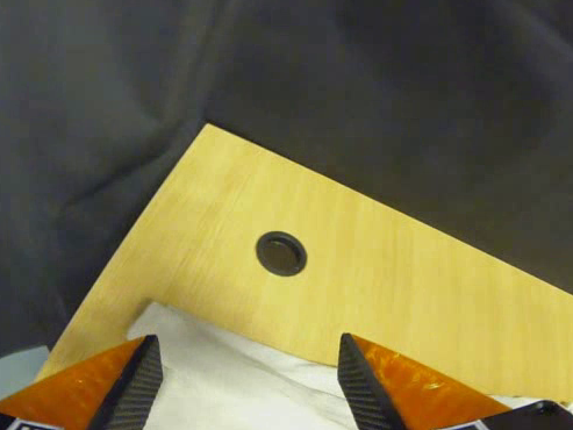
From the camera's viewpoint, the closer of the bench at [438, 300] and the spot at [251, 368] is the spot at [251, 368].
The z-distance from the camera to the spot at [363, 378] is 12 centimeters.
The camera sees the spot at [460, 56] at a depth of 30 centimeters.
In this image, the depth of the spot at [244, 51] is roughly 36 centimeters.
